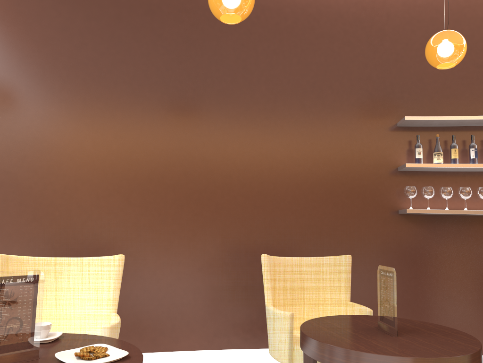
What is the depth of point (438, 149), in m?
3.95
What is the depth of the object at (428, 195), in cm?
394.4
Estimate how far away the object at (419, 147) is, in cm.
399.6
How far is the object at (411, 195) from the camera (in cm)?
396.0
